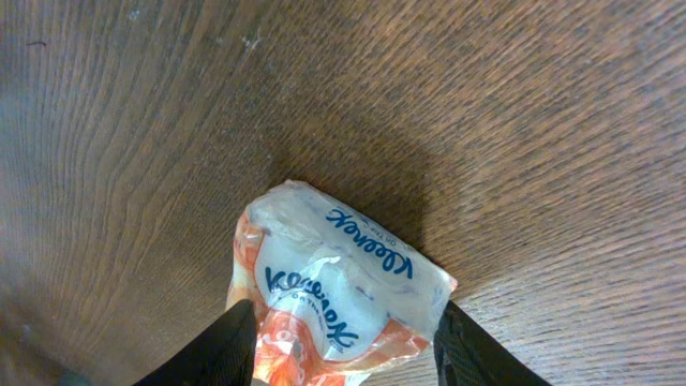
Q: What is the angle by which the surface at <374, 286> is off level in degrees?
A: 64
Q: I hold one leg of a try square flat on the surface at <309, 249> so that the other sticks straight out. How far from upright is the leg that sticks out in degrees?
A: 47
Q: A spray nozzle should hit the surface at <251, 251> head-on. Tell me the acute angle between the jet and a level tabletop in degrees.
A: 60
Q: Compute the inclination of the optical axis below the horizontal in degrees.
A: 49
